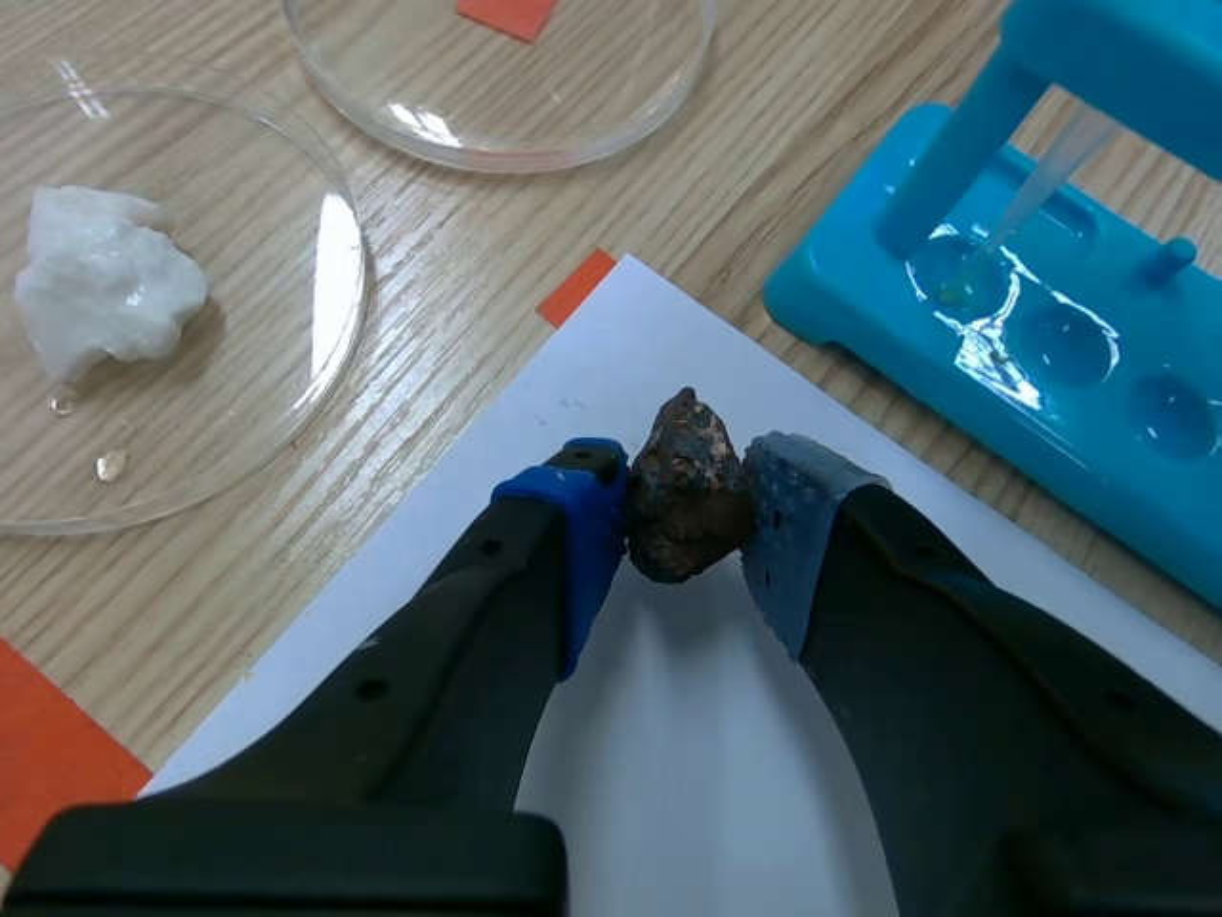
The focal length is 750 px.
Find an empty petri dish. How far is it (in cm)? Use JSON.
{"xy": [575, 119], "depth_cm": 15.6}
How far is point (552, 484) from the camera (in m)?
0.11
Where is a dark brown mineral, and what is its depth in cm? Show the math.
Position in the image: (686, 509)
Edges: (690, 388), (690, 575)
Apparent span = 575 − 388 = 187 px
Real span ≈ 3.1 cm
Depth = focal length × real span ÷ apparent span = 750 × 3.1 ÷ 187 = 12.4 cm
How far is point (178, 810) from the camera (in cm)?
5.1
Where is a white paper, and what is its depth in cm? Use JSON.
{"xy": [669, 767], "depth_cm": 11.6}
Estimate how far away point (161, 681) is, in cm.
11.2
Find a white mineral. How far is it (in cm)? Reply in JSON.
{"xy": [107, 298], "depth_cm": 11.8}
